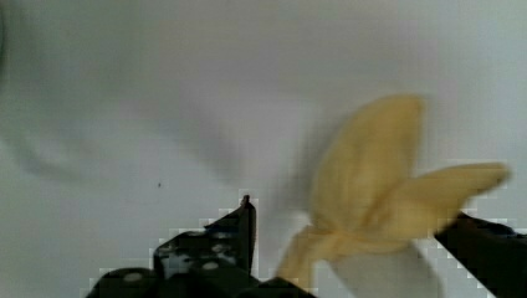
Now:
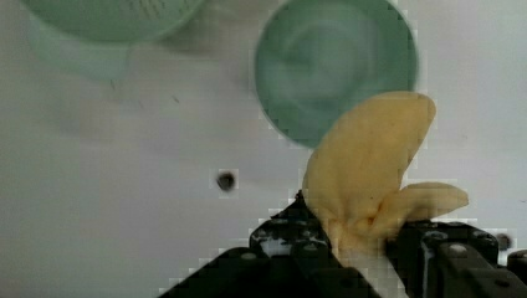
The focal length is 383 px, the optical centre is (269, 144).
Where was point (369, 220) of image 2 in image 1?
moved
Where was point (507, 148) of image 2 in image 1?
out of view
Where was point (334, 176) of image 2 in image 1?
moved
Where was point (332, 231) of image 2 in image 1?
moved
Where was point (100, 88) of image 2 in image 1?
out of view
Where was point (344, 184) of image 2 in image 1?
moved
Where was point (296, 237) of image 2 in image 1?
on the gripper
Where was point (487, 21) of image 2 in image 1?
out of view
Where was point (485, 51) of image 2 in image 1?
out of view
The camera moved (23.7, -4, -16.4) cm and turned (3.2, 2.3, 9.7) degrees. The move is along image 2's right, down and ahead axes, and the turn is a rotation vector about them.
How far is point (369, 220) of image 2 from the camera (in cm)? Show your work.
Same point in image 1: it moved, so can't triangulate
Depth by eye ≈ 13.8 cm
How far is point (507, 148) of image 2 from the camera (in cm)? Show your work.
Same point in image 1: out of view, so can't triangulate
Depth by eye ≈ 38.1 cm
